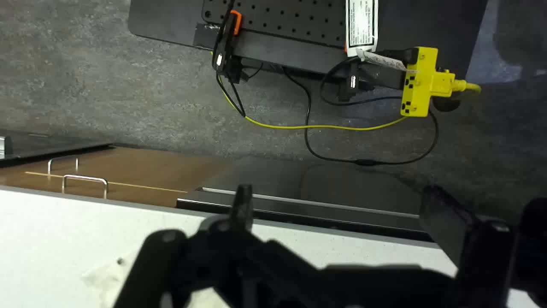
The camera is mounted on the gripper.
Pixel column 524, row 108 is farther from the camera than pixel column 313, row 12 by 0.78 m.
The scene depth at pixel column 491, row 47 is 1.30 m.
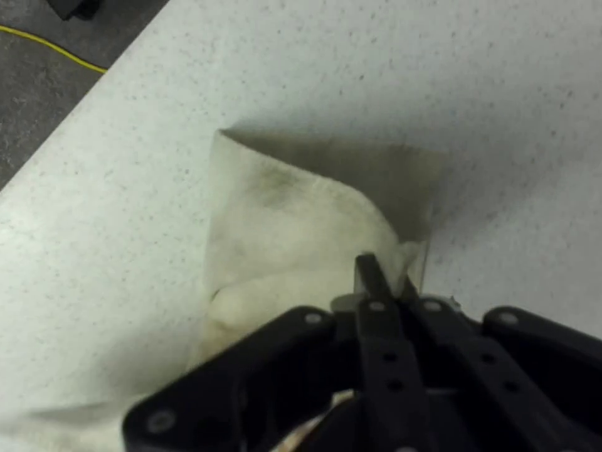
Pixel column 116, row 326 is farther from the camera than pixel column 126, row 85 by 0.04 m.
The scene depth at pixel column 389, row 290 is 0.14 m.
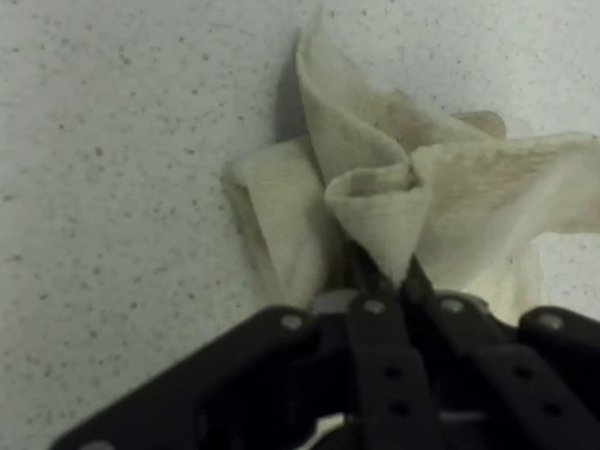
Pixel column 531, row 57 is farther from the camera than pixel column 424, row 166 by 0.13 m.
The scene depth at pixel column 567, row 322 is 0.12 m.
